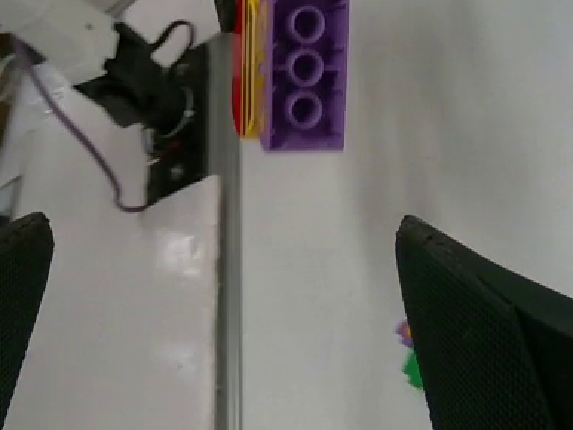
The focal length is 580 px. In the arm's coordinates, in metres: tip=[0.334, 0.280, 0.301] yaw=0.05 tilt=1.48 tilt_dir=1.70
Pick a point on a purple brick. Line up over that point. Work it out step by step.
Purple brick: at (305, 15)
Spot straight below the gripper: (566, 390)
Offset right in the image ≈ 0.007 m (measured parallel to the ground, though from here the point appears left of the landing spot)
Offset up in the image ≈ 0.098 m
Image right, in the arm's axes = (cos(yaw), sin(yaw)) = (cos(0.05), sin(0.05)) = (0.999, 0.050)
Image up, in the arm's axes = (-sin(yaw), cos(yaw)) = (-0.050, 0.999)
Move = offset right · image right + offset up · image up = 0.007 · (0.999, 0.050) + 0.098 · (-0.050, 0.999) = (0.002, 0.098) m
New position = tip + move = (0.334, 0.280) + (0.002, 0.098) = (0.336, 0.378) m
Distance to move = √(0.002² + 0.098²) = 0.098 m
Lined up already (within 0.02 m)? 0.098 ≥ 0.02, so no
